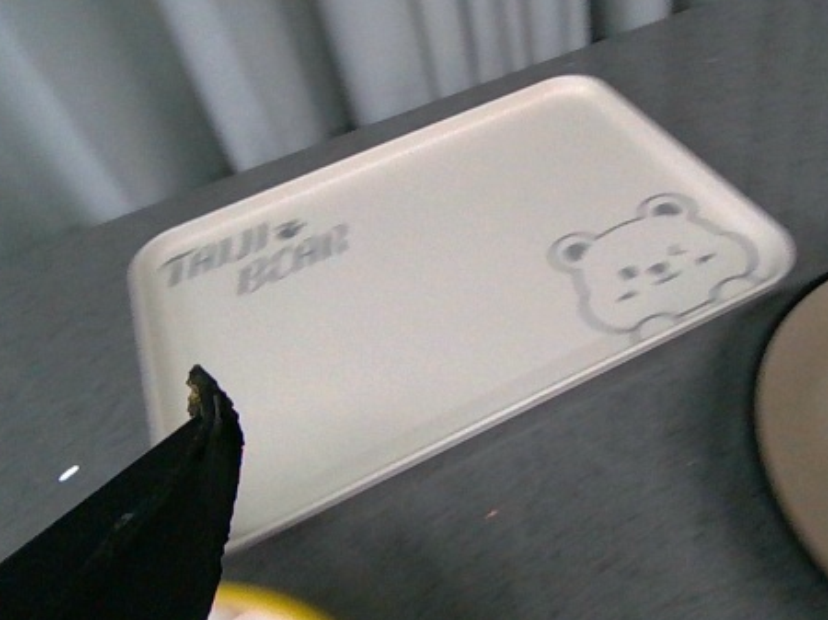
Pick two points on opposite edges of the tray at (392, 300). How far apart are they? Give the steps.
Actual size ≈ 39.3 cm
Edges: (149, 416), (688, 152)
Size in pixels = √((688 - 149)² + (416 - 152)²) = 600 px
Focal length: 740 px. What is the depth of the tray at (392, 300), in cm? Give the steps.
Distance = focal length · actual size / size in pixels = 740 · 39.3 / 600 = 48.5 cm
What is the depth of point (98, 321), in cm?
50.4
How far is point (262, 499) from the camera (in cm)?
37.3
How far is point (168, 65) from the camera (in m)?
0.550
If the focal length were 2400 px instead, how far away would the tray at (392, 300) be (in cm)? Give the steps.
Distance = focal length · actual size / size in pixels = 2400 · 39.3 / 600 = 157.2 cm
